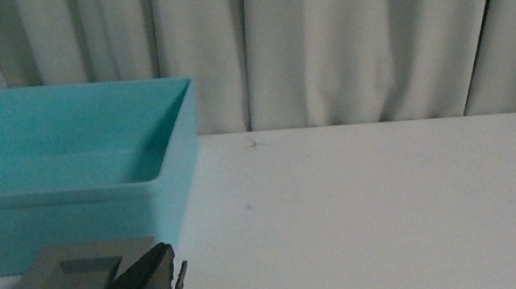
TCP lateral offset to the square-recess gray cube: Left 19.7 centimetres
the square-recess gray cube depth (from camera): 36.6 centimetres
